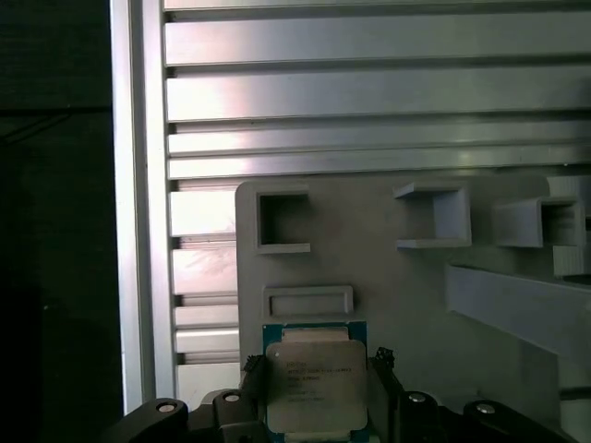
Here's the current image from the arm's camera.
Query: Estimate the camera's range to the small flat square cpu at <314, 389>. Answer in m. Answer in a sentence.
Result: Seen from the camera, the small flat square cpu at <314, 389> lies at a depth of 0.153 metres.
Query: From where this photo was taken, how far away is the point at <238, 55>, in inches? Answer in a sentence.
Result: Relative to the camera, the point at <238, 55> sits at a depth of 10.0 inches.
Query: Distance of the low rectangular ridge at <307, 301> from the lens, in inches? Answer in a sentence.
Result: Seen from the camera, the low rectangular ridge at <307, 301> lies at a depth of 9.2 inches.
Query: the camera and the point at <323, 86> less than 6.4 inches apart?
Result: No
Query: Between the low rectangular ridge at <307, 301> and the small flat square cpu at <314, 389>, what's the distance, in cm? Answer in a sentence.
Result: From the low rectangular ridge at <307, 301> to the small flat square cpu at <314, 389> it is 8.4 centimetres.
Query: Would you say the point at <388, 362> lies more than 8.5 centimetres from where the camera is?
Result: Yes
